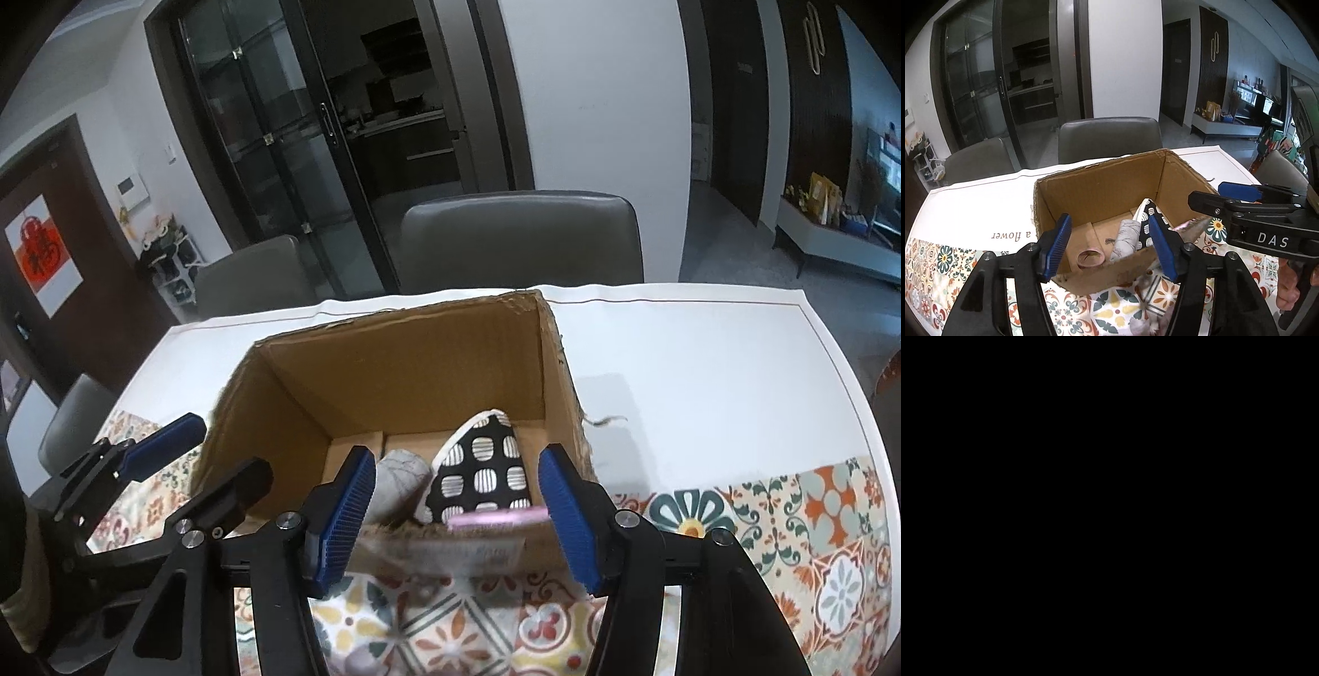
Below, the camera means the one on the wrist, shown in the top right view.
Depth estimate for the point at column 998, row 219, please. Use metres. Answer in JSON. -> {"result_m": 0.328}
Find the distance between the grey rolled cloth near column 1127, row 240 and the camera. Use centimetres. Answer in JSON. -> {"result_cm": 20.4}
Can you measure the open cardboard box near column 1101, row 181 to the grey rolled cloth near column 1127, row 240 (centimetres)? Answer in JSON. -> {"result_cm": 10.4}
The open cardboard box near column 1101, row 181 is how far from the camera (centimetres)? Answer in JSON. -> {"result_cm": 26.0}
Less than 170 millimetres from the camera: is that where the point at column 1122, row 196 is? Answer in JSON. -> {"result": false}
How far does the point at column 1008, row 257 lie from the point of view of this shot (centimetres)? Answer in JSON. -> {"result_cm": 6.8}
